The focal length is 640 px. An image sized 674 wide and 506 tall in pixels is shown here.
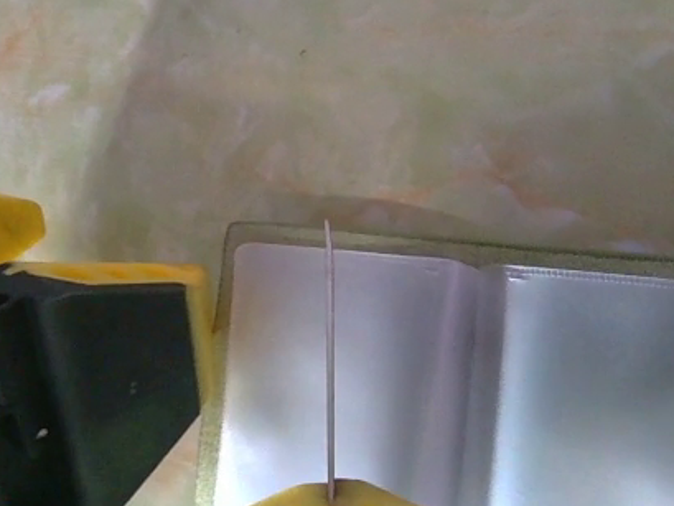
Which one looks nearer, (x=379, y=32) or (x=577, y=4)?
(x=577, y=4)

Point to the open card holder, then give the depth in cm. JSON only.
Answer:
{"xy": [612, 414], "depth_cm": 13.9}

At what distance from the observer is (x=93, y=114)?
247mm

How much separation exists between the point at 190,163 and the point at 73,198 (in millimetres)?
67

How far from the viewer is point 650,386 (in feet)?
0.444

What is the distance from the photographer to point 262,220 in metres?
0.197

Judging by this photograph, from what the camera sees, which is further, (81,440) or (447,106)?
(447,106)

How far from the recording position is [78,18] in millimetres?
255

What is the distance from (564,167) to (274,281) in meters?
0.089

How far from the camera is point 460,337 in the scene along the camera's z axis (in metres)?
0.159

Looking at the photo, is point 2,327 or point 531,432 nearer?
point 2,327

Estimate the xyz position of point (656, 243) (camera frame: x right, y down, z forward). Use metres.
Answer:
(0.067, -0.002, 0.136)

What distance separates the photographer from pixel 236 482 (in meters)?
0.199

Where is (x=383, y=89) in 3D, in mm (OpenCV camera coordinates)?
(12, -44, 174)

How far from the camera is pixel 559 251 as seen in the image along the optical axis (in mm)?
147

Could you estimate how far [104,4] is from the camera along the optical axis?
9.66 inches

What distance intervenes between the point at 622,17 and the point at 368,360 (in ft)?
0.334

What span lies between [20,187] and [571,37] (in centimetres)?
23.1

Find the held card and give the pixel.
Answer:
[330, 365]
